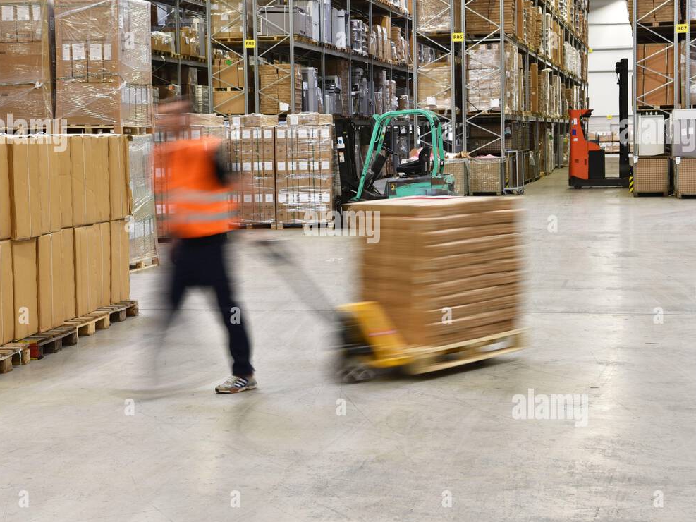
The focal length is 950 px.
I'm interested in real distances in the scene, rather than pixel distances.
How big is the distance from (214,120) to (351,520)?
10843mm

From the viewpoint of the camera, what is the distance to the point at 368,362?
18.3 feet

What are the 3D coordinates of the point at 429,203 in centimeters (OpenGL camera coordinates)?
(47, 33, -551)

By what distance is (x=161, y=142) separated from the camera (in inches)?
473

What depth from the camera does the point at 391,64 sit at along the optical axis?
22.6m

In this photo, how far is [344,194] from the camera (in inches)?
575

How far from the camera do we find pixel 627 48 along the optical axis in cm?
4310

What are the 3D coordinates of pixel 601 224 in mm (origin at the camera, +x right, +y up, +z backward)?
(3634, 521, -13709)

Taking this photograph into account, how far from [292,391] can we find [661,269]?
5.40 meters

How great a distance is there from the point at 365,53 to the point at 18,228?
15.2 metres

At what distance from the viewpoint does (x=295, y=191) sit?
45.4 feet

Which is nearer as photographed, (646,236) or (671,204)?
(646,236)

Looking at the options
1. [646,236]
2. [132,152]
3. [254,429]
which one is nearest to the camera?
[254,429]

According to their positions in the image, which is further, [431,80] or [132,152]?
[431,80]

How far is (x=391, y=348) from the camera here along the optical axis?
5488 mm

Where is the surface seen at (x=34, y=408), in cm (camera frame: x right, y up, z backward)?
(-166, -78, -504)

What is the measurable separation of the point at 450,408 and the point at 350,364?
0.83m

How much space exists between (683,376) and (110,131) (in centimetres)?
649

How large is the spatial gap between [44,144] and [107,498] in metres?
3.44

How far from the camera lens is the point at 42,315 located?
6422 mm

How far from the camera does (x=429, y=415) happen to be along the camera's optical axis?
15.8 ft

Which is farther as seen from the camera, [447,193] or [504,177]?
[504,177]

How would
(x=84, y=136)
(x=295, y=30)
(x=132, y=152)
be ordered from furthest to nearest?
1. (x=295, y=30)
2. (x=132, y=152)
3. (x=84, y=136)
